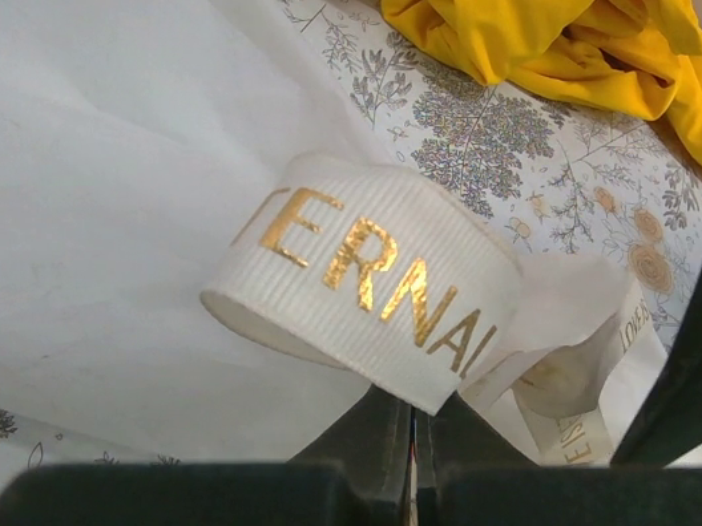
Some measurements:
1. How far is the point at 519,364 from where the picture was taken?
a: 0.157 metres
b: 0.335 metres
a
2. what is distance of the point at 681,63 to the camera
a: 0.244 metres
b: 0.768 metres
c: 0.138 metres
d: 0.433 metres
d
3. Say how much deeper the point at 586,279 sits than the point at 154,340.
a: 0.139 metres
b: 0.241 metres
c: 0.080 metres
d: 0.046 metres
d
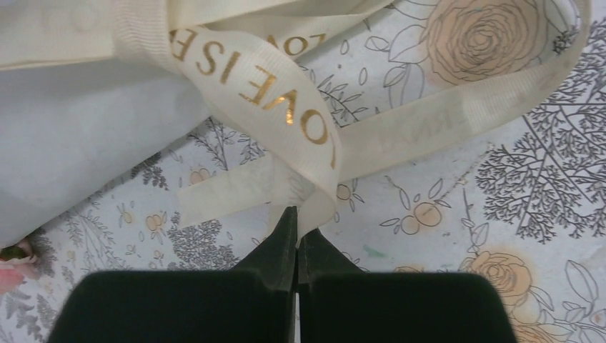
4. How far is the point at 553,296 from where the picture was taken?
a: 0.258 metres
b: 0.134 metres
b
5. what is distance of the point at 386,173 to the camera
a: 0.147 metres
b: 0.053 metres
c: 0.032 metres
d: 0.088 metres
a
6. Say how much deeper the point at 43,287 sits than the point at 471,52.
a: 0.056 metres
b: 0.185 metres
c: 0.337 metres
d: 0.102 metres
b
